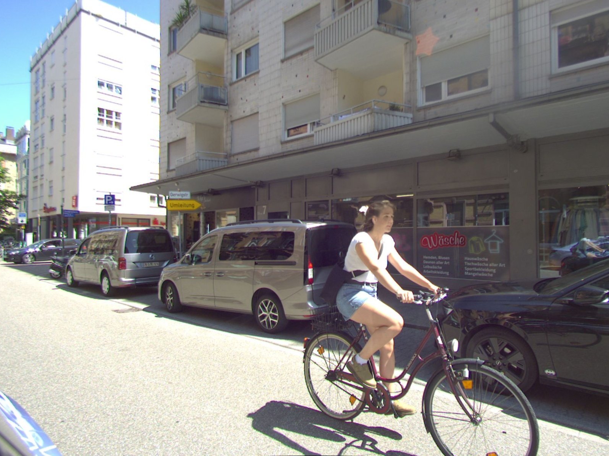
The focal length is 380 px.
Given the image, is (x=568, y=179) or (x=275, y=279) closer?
(x=275, y=279)

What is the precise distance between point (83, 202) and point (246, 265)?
26562 millimetres

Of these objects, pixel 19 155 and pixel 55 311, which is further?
pixel 19 155

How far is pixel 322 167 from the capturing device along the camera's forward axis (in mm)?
11419

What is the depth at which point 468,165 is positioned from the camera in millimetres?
8948

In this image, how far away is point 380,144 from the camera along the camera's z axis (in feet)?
29.3

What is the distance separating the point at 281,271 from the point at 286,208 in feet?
24.6

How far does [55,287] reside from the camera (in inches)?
507

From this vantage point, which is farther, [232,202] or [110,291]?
[232,202]

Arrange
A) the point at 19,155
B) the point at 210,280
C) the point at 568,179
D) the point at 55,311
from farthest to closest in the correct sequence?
the point at 19,155, the point at 55,311, the point at 568,179, the point at 210,280

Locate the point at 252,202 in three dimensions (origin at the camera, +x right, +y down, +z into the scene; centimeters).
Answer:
(-196, -94, 1441)

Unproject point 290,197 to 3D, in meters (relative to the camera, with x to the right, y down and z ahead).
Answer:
(-0.47, -1.04, 13.16)

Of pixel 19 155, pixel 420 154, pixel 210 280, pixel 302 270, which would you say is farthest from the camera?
pixel 19 155

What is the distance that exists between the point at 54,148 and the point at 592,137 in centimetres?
3755

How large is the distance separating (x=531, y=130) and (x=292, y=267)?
5.66m

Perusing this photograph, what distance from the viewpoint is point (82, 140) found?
1113 inches

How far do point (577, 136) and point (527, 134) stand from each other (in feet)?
3.49

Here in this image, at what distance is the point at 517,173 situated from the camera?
26.9 ft

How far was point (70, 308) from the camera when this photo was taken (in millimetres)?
8715

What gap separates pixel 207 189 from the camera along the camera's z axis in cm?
1633

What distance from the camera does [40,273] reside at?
17.9m

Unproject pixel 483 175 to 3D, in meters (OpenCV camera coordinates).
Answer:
(4.18, -1.18, 8.69)

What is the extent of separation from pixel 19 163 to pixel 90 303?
190ft
